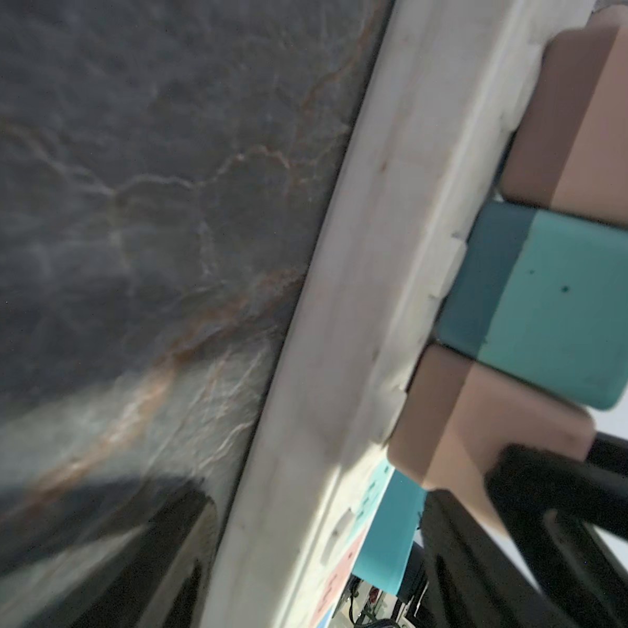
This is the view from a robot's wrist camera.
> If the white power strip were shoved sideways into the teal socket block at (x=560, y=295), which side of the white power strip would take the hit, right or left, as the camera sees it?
right
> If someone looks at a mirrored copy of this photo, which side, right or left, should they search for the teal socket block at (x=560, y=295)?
left
